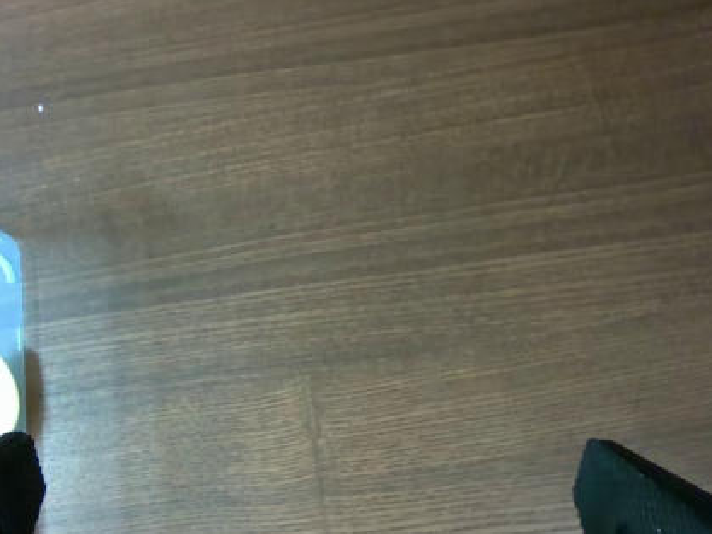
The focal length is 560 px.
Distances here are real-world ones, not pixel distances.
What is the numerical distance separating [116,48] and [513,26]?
224 millimetres

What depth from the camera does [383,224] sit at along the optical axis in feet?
0.916

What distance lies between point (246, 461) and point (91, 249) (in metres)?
0.137

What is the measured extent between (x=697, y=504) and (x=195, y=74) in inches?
11.86

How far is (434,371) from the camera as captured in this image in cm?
26.1

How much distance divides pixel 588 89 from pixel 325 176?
141 mm

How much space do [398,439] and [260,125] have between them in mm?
175

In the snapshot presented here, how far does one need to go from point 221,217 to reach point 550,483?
0.198 m

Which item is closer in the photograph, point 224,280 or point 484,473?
point 484,473

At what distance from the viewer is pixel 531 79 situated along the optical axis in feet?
0.968

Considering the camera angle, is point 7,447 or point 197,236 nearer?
point 7,447

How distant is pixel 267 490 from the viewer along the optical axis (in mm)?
251

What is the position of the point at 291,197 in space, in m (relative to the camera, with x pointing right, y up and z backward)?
(-0.034, 0.036, -0.285)

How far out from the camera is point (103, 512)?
0.251m

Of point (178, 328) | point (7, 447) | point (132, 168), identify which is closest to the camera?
point (7, 447)

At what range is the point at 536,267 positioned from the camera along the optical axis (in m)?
0.271

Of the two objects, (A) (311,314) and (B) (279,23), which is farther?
(B) (279,23)

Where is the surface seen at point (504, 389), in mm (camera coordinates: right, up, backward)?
(67, -56, -258)

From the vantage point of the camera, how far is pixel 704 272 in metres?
0.268

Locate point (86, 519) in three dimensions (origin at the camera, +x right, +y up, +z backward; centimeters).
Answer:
(-12.7, -11.9, -25.1)

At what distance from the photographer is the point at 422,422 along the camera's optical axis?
0.840ft

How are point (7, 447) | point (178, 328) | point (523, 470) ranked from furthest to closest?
point (178, 328) > point (523, 470) > point (7, 447)

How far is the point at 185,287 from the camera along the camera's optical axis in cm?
27.5
